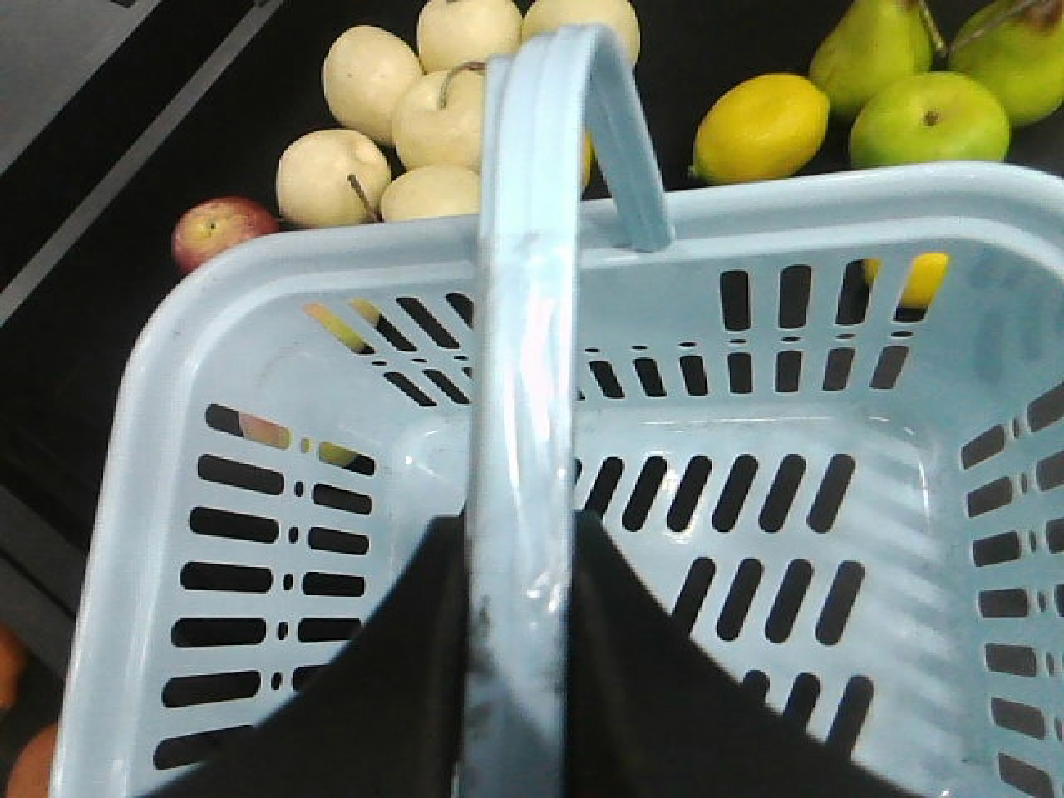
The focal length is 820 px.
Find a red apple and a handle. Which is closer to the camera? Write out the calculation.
Red apple: at (216, 225), depth ≈ 55.2 cm
Handle: at (571, 73), depth ≈ 12.5 cm
Compare the depths: 12.5 < 55.2
Closer to the camera: handle
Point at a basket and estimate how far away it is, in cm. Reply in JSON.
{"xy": [822, 466], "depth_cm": 32.1}
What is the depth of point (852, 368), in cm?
29.1
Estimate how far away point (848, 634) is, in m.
0.30
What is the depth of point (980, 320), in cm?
22.8
